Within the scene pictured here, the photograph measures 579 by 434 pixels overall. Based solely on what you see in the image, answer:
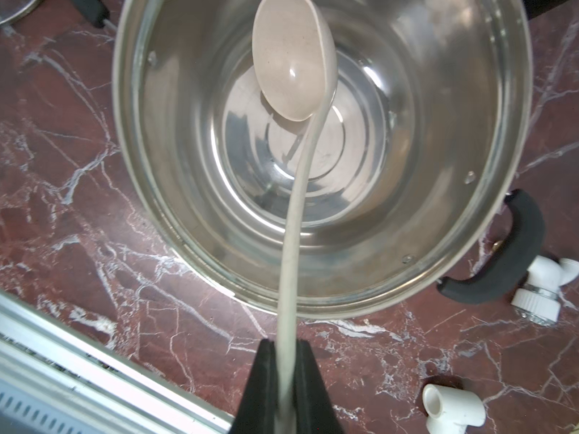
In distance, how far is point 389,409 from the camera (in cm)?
33.4

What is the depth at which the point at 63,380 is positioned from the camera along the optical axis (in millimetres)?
298

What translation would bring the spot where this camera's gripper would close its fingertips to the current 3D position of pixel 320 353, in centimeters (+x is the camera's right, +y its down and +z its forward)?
(4.0, 11.4, 21.8)

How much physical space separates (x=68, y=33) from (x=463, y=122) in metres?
0.37

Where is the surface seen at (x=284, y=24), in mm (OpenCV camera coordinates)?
(-4, -136, 182)

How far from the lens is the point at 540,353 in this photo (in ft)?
1.09

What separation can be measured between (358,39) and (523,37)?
0.398 feet

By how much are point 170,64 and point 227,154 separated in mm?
100

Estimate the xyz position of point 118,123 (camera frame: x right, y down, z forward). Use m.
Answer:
(-0.102, -0.052, 0.144)

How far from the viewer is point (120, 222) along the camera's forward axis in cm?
27.2

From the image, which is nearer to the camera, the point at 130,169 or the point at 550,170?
the point at 130,169

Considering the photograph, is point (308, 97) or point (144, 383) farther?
point (144, 383)

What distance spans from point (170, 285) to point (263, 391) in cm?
25.8

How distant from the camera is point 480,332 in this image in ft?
1.06

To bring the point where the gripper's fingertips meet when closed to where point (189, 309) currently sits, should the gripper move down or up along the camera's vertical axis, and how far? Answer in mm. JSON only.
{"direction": "down", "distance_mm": 54}

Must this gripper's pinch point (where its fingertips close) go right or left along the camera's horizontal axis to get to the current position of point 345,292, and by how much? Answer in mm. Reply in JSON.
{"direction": "right", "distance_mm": 42}

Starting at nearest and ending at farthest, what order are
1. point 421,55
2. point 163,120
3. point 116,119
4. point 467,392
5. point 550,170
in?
point 116,119, point 163,120, point 421,55, point 550,170, point 467,392

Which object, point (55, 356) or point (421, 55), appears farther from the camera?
point (55, 356)

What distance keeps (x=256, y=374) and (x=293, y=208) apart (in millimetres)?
61

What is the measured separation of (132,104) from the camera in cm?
15.0

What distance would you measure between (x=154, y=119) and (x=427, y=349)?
38.6 centimetres

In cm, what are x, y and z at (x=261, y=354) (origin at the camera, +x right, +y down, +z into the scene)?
(-1.0, 4.4, 8.4)

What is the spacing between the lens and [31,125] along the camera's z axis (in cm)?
25.1

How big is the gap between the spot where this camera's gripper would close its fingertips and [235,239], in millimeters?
128

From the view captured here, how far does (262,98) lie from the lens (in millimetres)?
258

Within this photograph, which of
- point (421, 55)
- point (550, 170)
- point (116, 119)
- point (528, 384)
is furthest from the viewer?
point (528, 384)

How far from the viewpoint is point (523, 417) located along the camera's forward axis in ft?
1.14
